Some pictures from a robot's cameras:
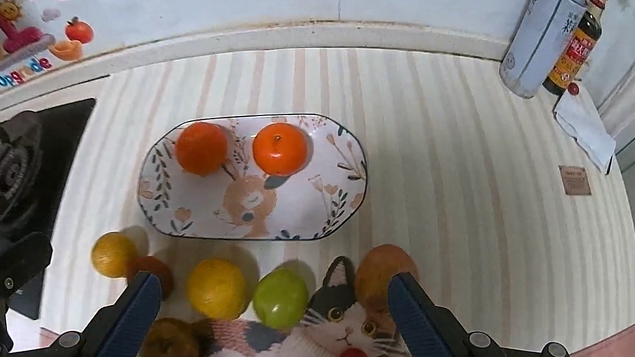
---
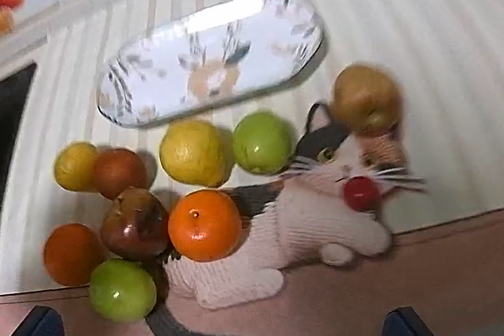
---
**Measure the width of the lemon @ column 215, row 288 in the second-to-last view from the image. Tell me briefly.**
0.067 m or so.

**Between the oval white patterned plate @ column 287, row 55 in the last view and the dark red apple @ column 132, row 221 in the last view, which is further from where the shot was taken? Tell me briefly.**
The oval white patterned plate, I'd say.

